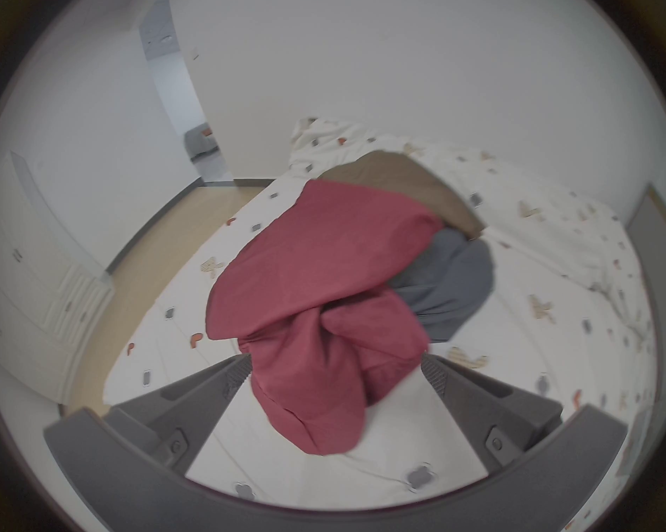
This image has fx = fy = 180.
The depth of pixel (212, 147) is 333.0 centimetres.
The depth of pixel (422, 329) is 19.2 centimetres.
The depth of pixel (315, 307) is 17.0 centimetres.
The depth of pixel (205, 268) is 45.3 centimetres.
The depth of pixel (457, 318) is 21.5 centimetres.
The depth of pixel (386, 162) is 31.8 centimetres.
